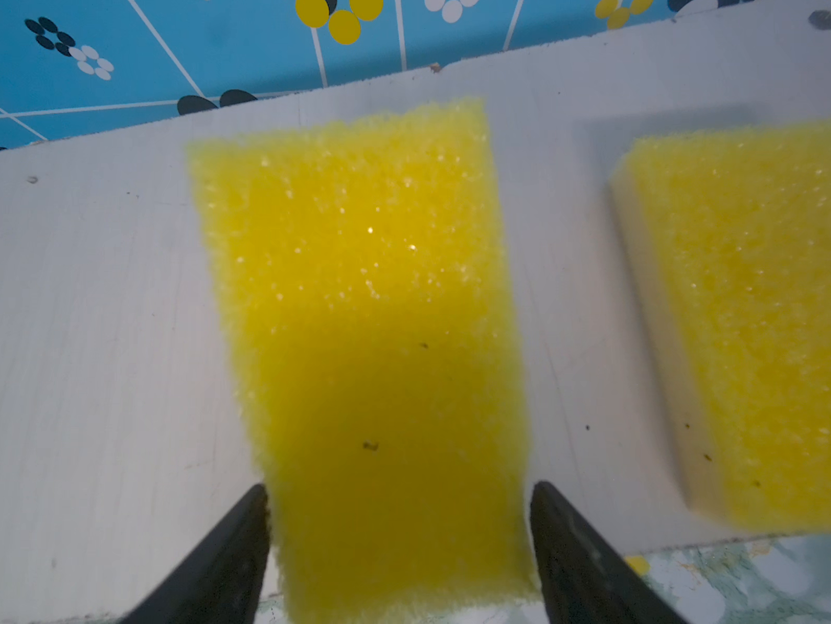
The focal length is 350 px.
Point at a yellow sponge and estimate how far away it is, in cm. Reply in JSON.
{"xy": [746, 208], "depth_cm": 11.2}
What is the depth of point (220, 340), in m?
0.139
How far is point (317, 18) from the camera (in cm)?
36.0
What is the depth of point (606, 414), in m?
0.117
